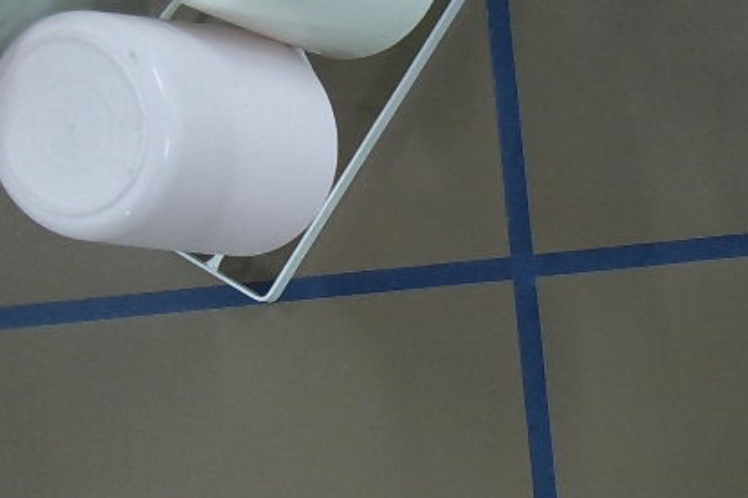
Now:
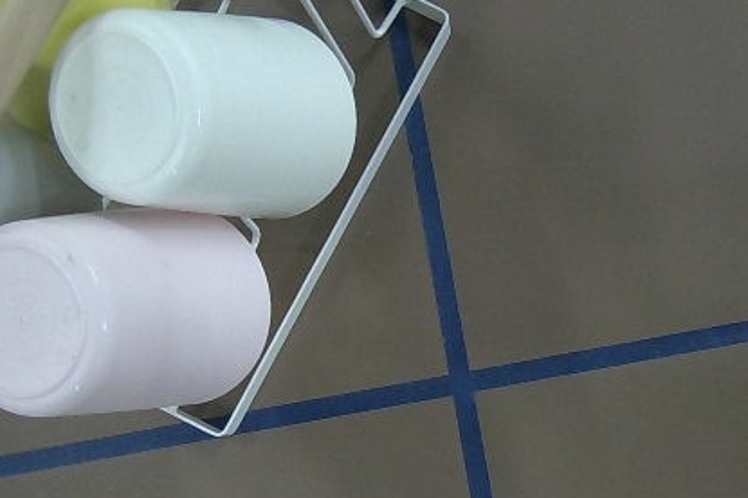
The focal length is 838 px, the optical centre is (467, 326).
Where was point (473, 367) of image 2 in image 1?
[537, 250]
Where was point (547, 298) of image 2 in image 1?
[623, 183]
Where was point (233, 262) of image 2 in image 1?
[303, 99]
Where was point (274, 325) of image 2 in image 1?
[332, 184]
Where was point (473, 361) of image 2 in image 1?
[537, 245]
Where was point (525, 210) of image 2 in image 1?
[608, 84]
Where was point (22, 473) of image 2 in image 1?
[48, 325]
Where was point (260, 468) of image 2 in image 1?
[302, 339]
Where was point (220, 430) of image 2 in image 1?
[262, 295]
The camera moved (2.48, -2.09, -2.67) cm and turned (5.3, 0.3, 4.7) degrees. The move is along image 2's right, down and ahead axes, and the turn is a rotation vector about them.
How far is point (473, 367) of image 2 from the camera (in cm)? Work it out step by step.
In image 1: (537, 250)
Lens distortion: small
Without the rotation = (537, 250) rotated by (-5.3, -0.3, -4.7) degrees = (529, 322)
Disparity in x = 529 - 473 = 56 px
Pixels from centre = 529 - 467 = 62 px
Depth = (focal length × move right - pixels from centre × move ahead) / disparity = (838 × 2.48 - 62 × (-2.67)) / 56 = (2078.24 - (-165.54)) / 56 = 2243.78 / 56 = 40.1 cm
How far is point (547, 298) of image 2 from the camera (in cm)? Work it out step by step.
In image 1: (623, 183)
Lens distortion: small
Without the rotation = (623, 183) rotated by (-5.3, -0.3, -4.7) degrees = (608, 250)
Disparity in x = 608 - 547 = 61 px
Pixels from centre = 608 - 467 = 141 px
Depth = (focal length × move right - pixels from centre × move ahead) / disparity = (838 × 2.48 - 141 × (-2.67)) / 61 = (2078.24 - (-376.47)) / 61 = 2454.71 / 61 = 40.2 cm
